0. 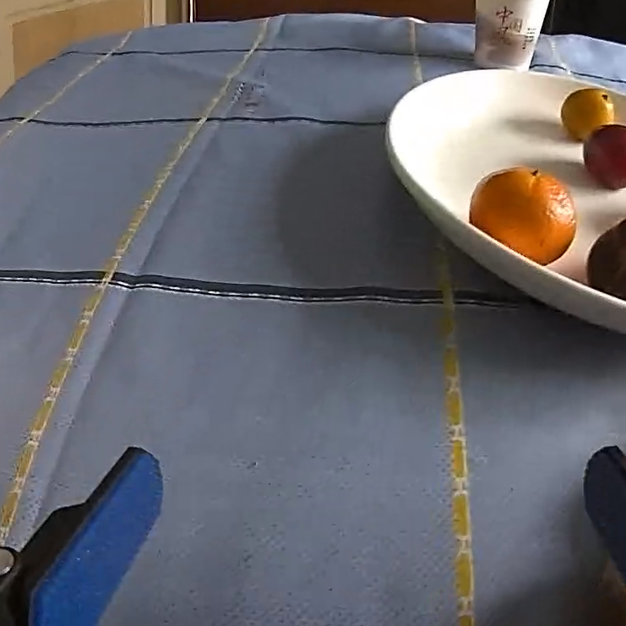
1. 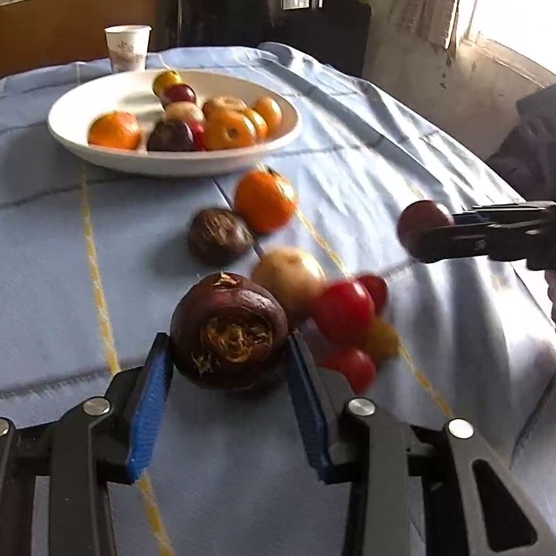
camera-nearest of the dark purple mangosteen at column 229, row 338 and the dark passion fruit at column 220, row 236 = The dark purple mangosteen.
